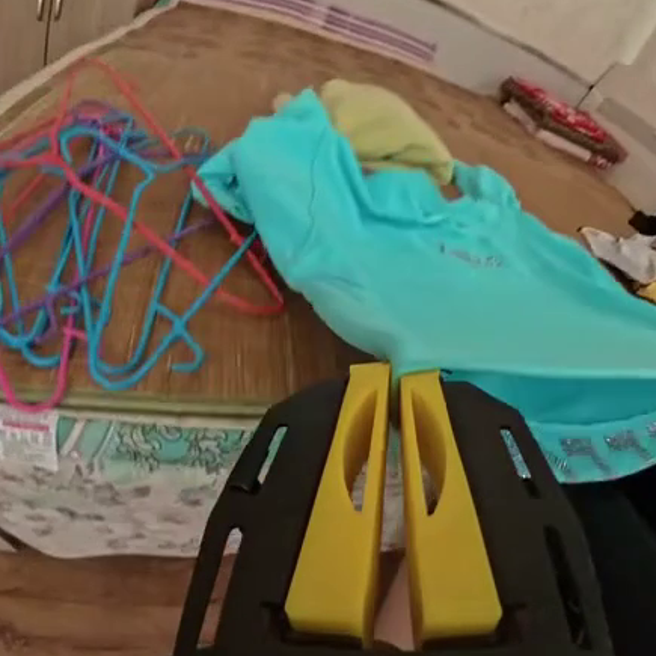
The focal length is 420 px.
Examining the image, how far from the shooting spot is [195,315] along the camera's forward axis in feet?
1.215

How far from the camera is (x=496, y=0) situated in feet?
5.278

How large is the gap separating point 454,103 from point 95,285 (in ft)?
5.095

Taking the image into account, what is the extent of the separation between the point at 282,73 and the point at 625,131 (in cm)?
178.6

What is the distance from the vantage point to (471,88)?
192.4 centimetres

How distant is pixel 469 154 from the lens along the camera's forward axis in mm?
1020

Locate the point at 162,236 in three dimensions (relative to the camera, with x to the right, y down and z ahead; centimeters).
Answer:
(-17.3, -9.6, 42.7)

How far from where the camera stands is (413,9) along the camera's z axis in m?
1.647

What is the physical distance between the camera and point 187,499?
0.351m

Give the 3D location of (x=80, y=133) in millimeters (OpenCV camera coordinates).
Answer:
(-319, -245, 470)

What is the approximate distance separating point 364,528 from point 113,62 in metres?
1.090

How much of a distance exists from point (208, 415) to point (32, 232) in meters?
0.263

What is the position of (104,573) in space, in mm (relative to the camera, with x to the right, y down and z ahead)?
(-419, 420, 636)

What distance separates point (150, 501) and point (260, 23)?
70.95 inches

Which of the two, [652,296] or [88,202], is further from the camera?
[652,296]

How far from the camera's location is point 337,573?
0.065 meters

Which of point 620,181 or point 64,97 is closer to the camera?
point 64,97

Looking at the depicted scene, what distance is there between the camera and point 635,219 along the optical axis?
127.2 cm

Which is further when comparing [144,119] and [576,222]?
[576,222]

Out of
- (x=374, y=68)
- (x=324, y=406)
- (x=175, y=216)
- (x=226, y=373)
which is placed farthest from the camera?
(x=374, y=68)

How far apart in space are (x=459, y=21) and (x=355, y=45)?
0.523m

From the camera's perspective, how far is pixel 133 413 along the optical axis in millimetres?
295

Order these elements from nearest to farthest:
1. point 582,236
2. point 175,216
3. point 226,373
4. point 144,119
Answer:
point 226,373 < point 175,216 < point 144,119 < point 582,236
